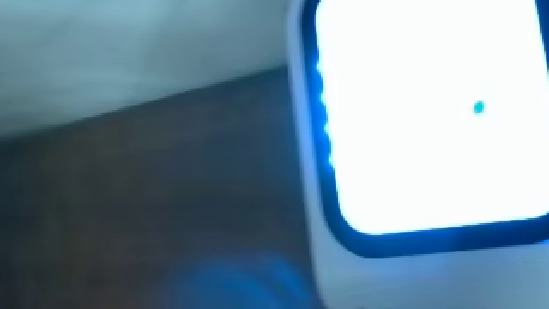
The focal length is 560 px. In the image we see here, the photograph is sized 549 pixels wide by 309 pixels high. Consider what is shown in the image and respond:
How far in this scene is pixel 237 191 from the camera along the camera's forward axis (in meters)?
0.29

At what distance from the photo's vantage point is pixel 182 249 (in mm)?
300

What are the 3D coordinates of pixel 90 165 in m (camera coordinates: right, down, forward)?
(-0.121, 0.007, 0.385)

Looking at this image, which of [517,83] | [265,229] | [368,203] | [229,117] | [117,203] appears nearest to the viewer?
[517,83]

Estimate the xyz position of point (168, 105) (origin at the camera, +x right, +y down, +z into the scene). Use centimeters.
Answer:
(-6.5, -3.1, 35.6)

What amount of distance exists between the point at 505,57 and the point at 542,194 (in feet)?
0.12

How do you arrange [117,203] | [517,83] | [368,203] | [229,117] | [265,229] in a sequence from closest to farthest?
[517,83]
[368,203]
[265,229]
[229,117]
[117,203]

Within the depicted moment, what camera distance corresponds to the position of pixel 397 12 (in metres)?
0.16

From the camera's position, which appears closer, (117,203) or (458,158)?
(458,158)

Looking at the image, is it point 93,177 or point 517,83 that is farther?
point 93,177

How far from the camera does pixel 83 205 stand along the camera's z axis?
1.218 ft

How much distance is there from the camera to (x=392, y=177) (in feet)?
0.50

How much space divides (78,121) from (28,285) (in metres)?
0.12

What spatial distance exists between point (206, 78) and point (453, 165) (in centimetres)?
22.2

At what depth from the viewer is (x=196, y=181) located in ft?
1.03

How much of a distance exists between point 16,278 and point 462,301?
1.088ft

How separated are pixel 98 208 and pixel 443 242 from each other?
10.46 inches

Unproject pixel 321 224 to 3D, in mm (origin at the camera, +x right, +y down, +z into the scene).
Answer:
(14, 20, 165)

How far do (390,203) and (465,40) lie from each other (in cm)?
4.9

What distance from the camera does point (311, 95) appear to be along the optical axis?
0.558 feet

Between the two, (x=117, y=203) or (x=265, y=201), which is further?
(x=117, y=203)

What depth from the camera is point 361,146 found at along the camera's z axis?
0.16m

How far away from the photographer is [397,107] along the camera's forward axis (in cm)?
15.4
